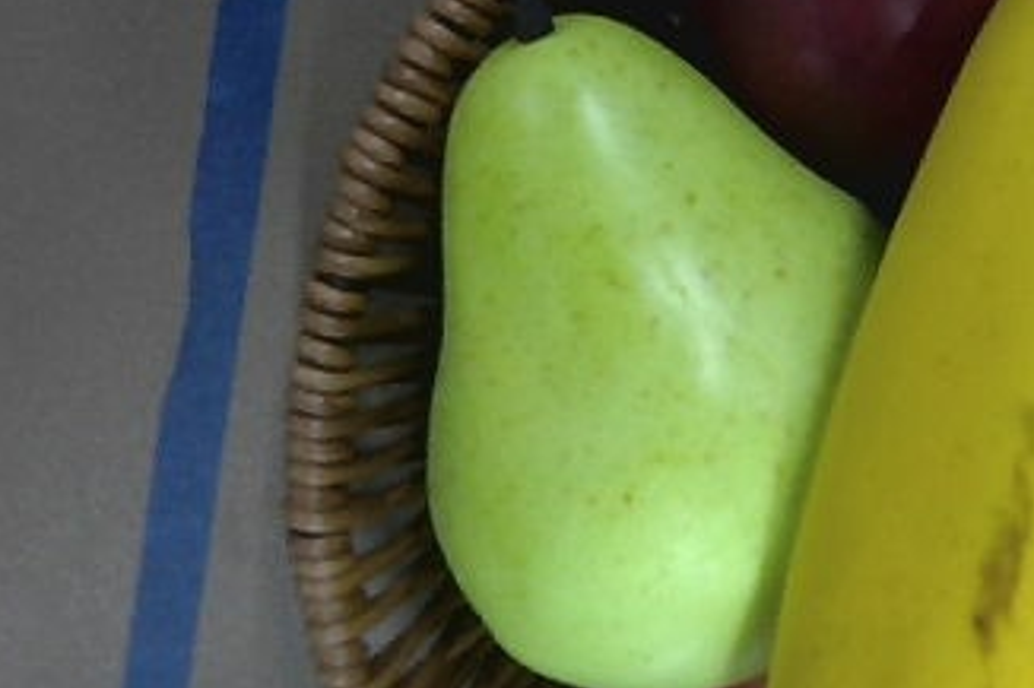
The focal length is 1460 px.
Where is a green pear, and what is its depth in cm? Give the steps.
Location: (654, 286)
Endpoints: (531, 667), (696, 71)
Size in pixels = √((696 − 531)² + (667 − 71)²) = 618 px
Actual size ≈ 7.9 cm
Distance from the camera = focal length × actual size ÷ size in pixels = 1460 × 7.9 ÷ 618 = 18.7 cm
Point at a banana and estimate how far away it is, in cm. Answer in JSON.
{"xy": [1029, 413], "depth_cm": 15.4}
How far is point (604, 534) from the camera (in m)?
0.176
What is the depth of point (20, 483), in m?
0.224
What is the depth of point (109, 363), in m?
0.225
